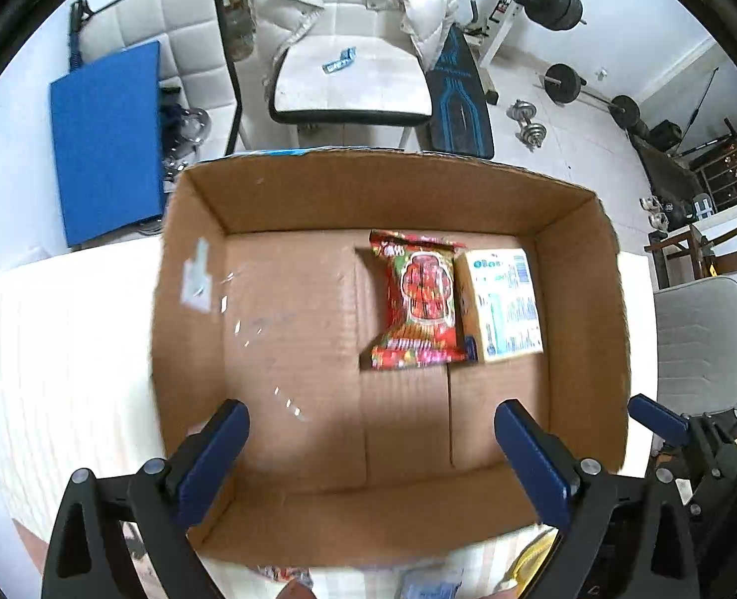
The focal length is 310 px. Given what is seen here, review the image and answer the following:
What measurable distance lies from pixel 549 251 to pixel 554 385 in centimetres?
14.1

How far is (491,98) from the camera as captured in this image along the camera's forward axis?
124.8cm

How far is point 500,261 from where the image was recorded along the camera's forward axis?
0.782ft

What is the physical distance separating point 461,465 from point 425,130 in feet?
3.954

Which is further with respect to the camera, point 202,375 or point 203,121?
point 203,121

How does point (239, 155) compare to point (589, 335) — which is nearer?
point (239, 155)

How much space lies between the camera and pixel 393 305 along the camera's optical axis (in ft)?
0.812

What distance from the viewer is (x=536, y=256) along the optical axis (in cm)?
29.8

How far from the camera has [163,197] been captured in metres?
0.530

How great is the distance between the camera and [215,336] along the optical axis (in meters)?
0.225

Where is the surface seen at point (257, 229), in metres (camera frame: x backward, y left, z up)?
(-0.257, 0.100, 0.063)

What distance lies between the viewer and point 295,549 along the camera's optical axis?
0.142 meters

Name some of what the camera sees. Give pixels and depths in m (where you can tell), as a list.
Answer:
- blue mat [106,143]
- white chair [353,81]: 0.673 m
- box [378,193]: 0.222 m
- pale carton [500,305]: 0.231 m
- white counter [59,348]
- red packet [418,301]: 0.238 m

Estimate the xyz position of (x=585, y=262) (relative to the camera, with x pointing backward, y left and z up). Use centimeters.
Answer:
(-22.9, -20.0, 3.6)

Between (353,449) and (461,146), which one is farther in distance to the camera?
(461,146)

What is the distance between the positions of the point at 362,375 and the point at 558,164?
161.9 cm

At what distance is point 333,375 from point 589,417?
9.53 inches

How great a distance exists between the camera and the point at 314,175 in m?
0.192
